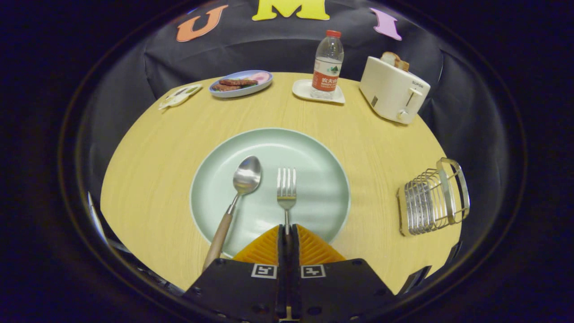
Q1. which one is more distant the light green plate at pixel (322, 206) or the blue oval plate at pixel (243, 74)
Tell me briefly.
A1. It's the blue oval plate.

